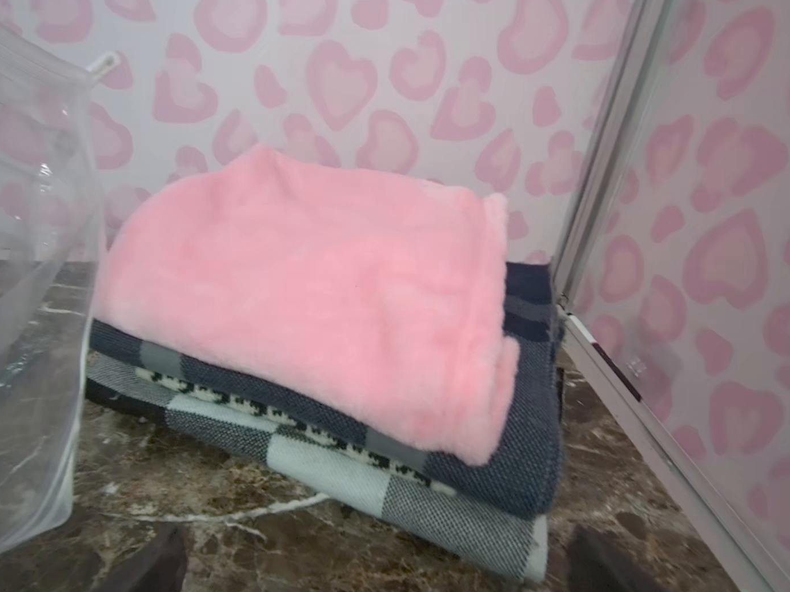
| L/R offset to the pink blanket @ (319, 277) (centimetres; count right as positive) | -2.8 |
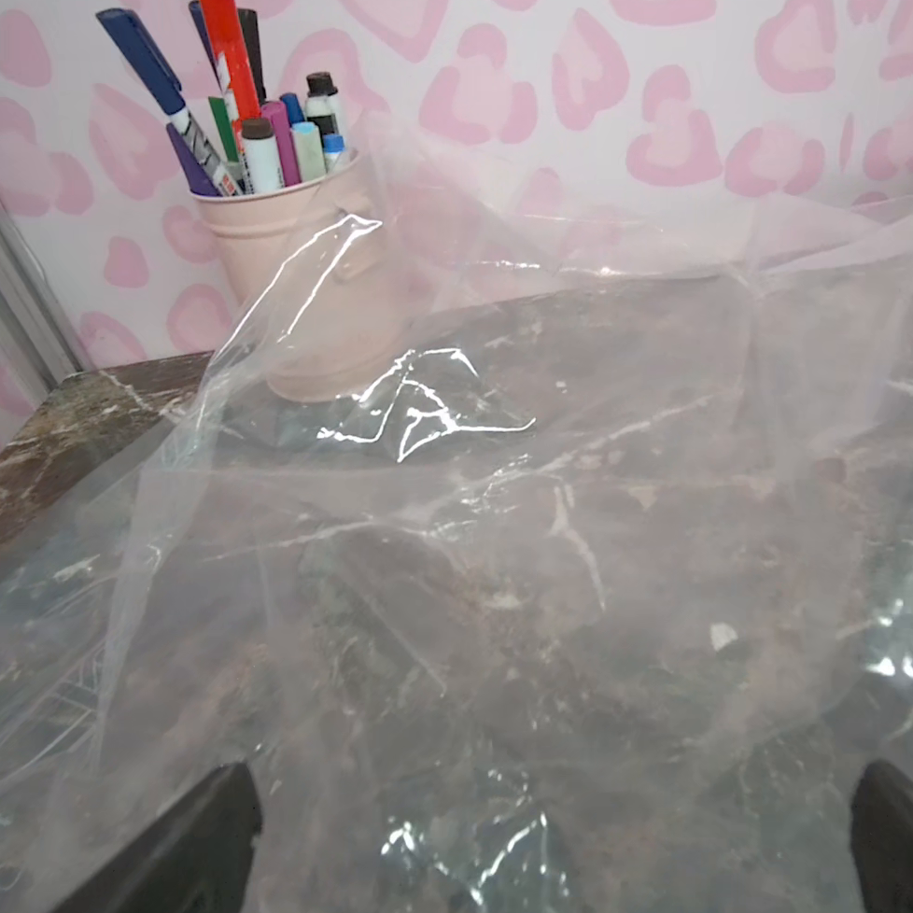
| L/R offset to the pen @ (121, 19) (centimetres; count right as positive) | -18.4 |
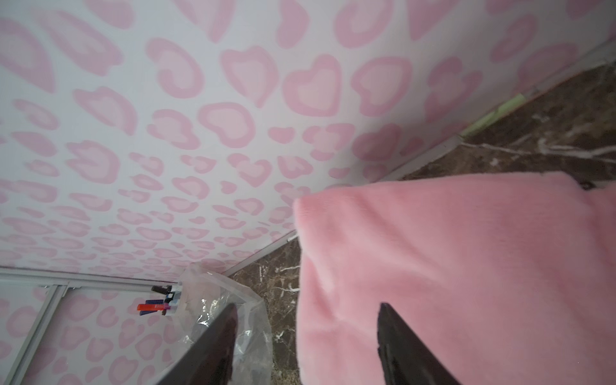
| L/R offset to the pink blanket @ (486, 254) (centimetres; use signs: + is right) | 11.6 |
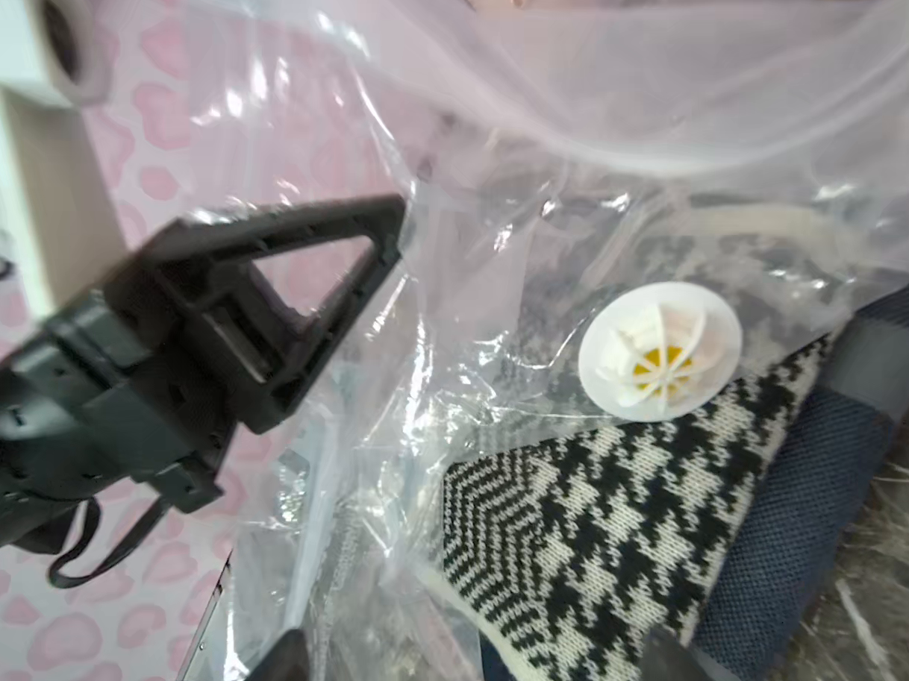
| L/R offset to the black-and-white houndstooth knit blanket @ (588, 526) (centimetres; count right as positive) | 5.0 |
